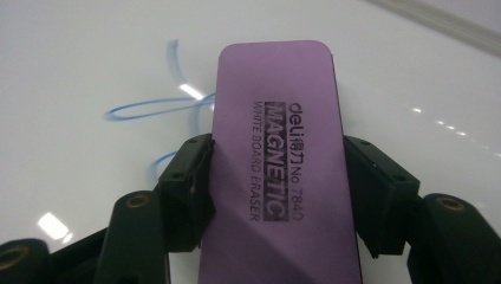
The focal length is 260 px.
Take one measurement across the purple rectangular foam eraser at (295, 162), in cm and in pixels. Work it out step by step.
Physical size ≈ 4.3 cm
Edge pixels: (212, 162), (344, 162)
Size in the image = 344 - 212 = 132 px
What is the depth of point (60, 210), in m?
0.117
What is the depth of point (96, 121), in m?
0.134
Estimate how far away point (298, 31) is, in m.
0.158
